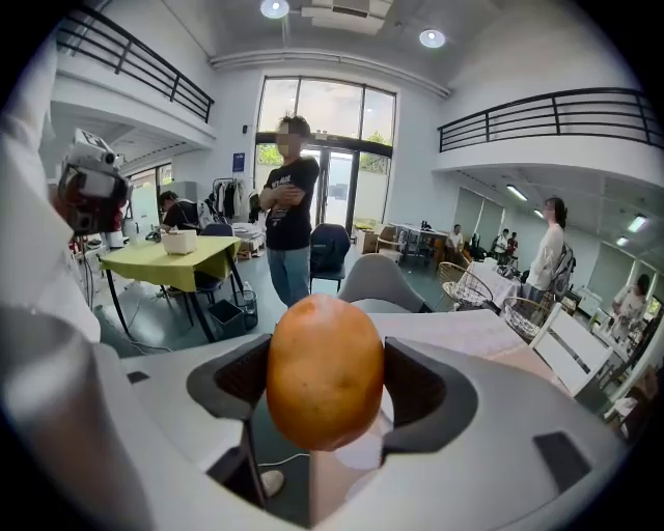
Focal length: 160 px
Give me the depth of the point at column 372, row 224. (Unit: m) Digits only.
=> 4.307
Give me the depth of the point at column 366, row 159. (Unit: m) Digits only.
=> 3.668
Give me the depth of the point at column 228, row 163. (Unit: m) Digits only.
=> 2.940
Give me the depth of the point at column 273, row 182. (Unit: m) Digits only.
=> 0.912
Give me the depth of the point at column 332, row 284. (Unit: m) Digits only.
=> 2.174
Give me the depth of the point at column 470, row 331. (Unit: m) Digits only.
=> 0.362
